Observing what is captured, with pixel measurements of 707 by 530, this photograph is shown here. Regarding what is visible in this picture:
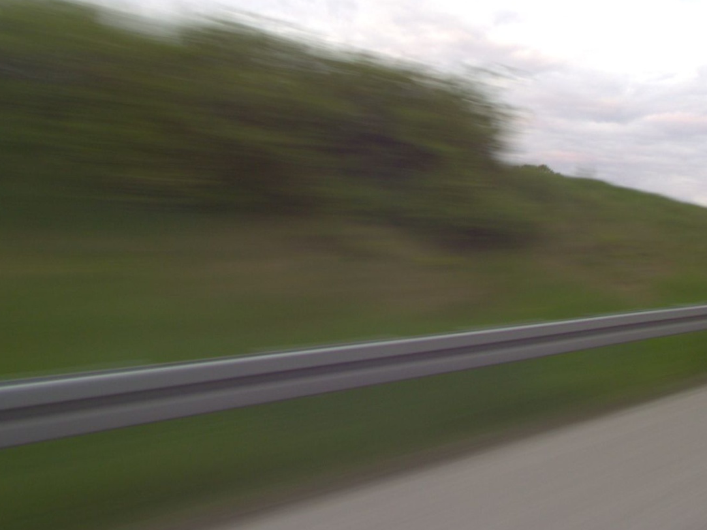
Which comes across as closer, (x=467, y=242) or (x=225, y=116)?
(x=225, y=116)

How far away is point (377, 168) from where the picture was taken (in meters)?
13.4

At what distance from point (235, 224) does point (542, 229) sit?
7.57 m

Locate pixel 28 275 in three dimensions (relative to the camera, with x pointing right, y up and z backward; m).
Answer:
(-3.66, -0.11, -7.72)

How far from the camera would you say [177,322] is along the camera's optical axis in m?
7.32

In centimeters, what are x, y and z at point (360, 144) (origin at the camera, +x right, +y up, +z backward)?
(15, 235, -1308)

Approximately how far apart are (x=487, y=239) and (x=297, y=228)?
4403mm

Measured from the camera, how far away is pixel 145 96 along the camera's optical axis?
10.5 m

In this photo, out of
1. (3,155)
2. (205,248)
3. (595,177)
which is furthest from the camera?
(595,177)

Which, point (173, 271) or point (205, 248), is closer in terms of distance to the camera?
point (173, 271)

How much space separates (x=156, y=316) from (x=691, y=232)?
1806cm

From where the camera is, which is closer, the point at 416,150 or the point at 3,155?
the point at 3,155

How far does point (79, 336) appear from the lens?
260 inches

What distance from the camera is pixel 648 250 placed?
1664 centimetres

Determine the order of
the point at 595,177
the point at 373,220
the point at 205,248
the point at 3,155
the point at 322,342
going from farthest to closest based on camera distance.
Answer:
the point at 595,177 > the point at 373,220 > the point at 205,248 > the point at 3,155 > the point at 322,342

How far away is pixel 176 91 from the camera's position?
383 inches

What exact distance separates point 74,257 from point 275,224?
3.18 m

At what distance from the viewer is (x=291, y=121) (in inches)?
461

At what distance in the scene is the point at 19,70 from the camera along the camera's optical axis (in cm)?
945

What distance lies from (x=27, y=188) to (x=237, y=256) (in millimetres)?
2739

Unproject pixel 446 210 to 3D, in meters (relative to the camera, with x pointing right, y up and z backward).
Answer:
(1.83, 1.02, -12.47)

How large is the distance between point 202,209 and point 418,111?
17.4ft

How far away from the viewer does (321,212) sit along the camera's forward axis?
11.2 metres
